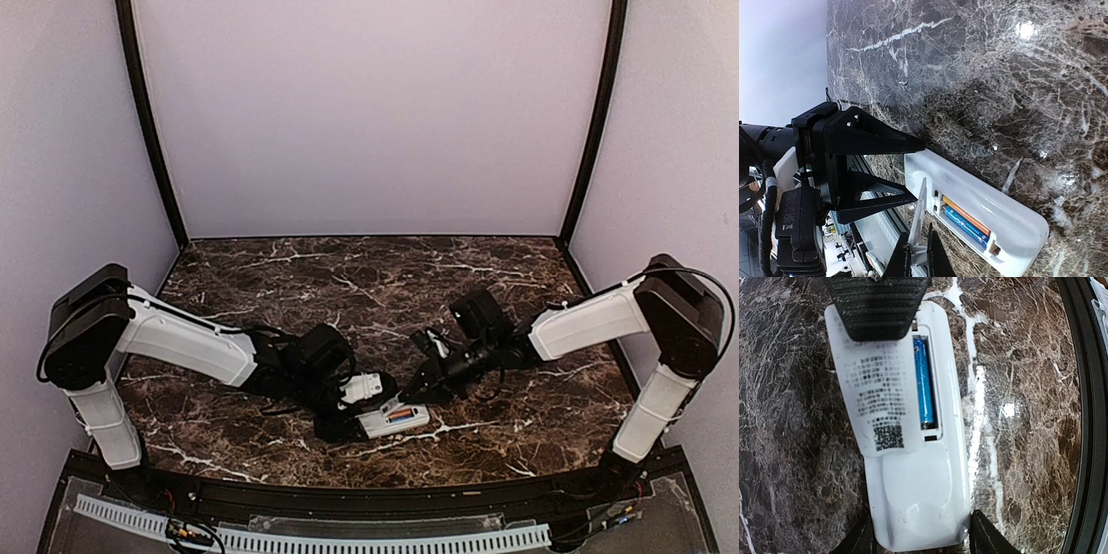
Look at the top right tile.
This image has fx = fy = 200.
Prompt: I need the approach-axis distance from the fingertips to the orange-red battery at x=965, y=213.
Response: roughly 2 centimetres

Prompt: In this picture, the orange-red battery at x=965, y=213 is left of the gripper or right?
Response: right

